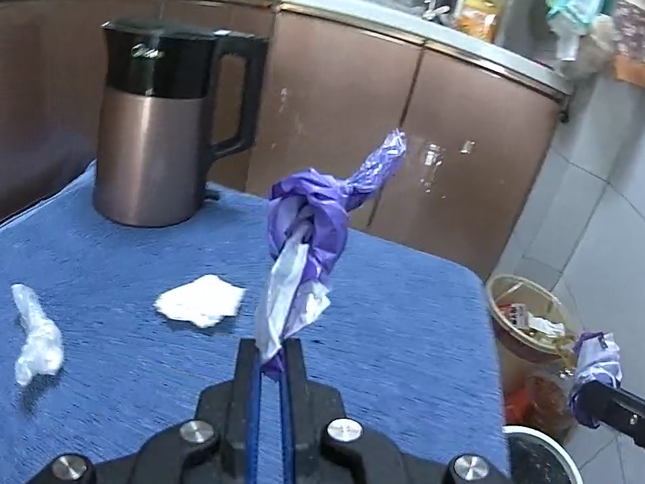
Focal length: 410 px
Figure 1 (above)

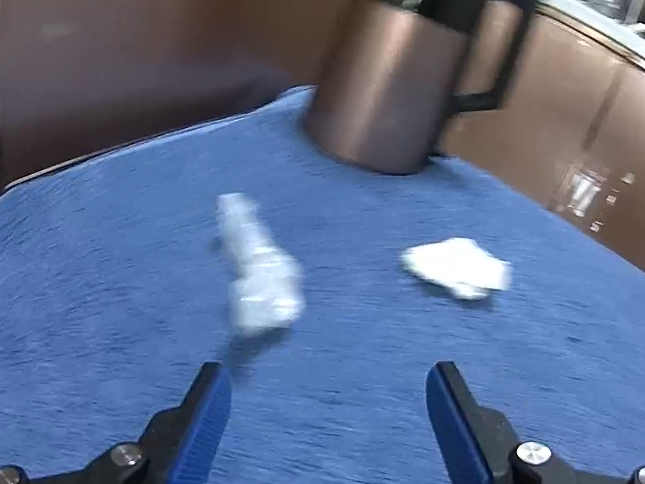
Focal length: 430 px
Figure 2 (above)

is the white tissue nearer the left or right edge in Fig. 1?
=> left
